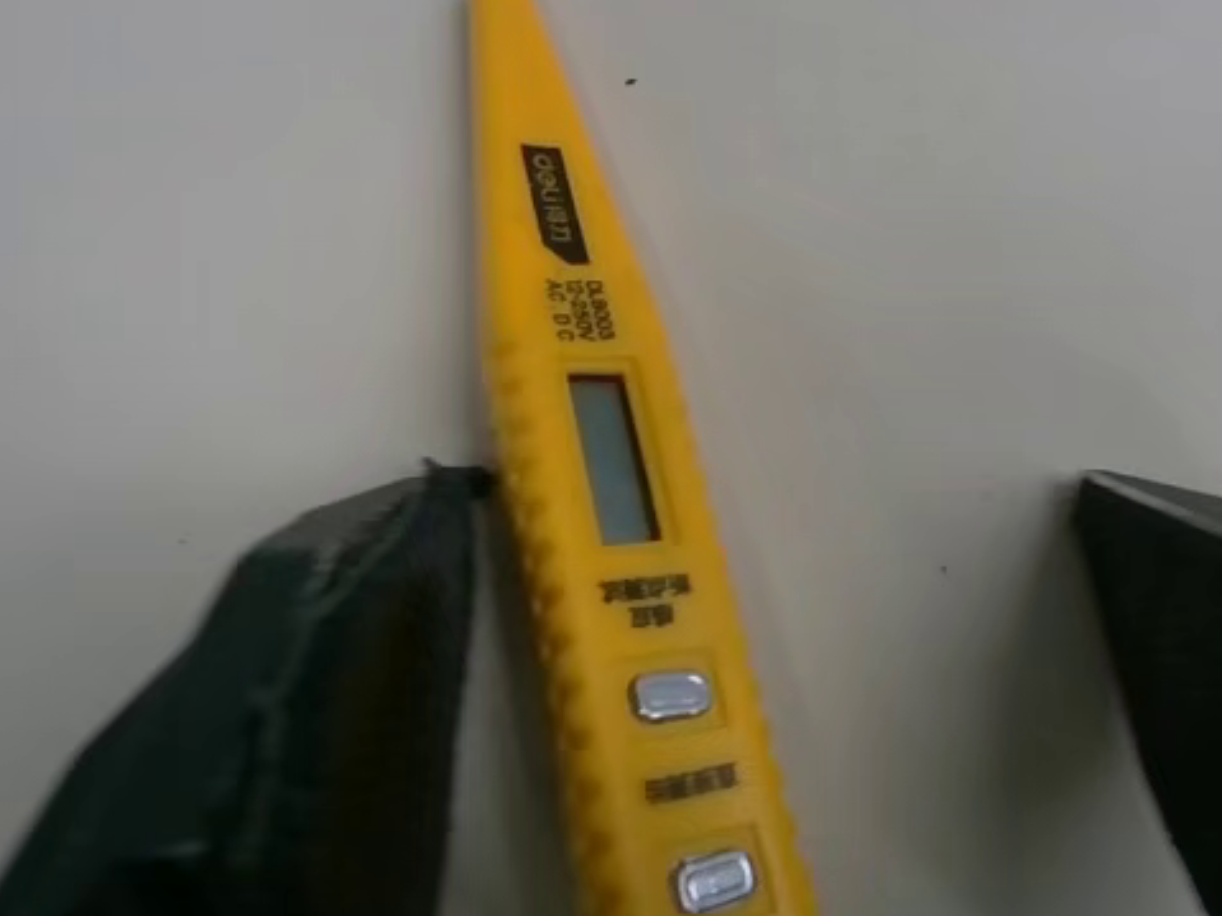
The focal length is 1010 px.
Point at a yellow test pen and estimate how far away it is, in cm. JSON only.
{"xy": [695, 886], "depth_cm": 7.7}
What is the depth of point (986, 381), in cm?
10.3
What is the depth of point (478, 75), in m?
0.108
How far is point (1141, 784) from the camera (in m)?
0.095
